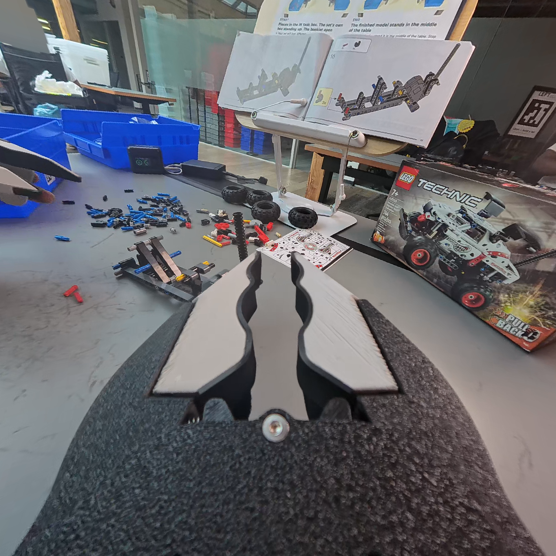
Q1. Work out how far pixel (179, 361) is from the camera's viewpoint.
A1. 7.1 cm

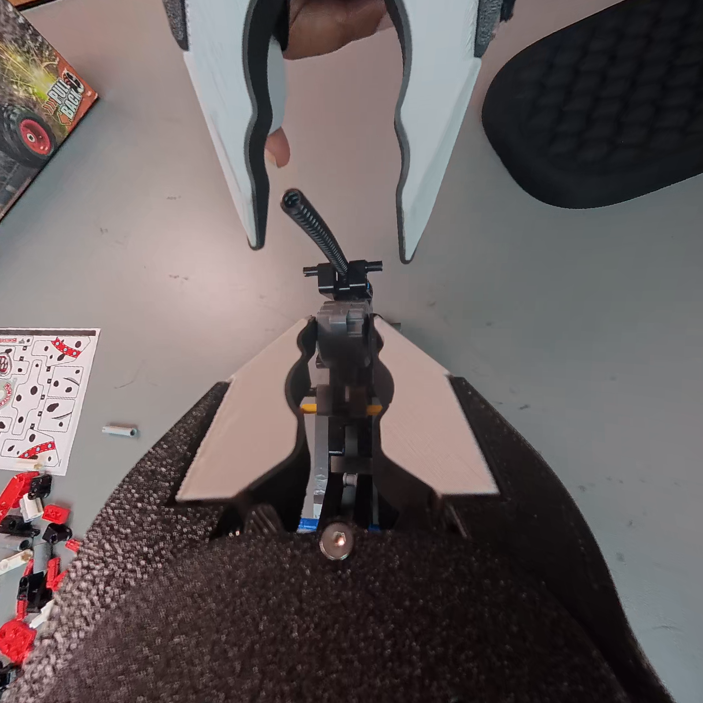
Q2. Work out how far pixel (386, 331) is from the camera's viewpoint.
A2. 12.2 cm

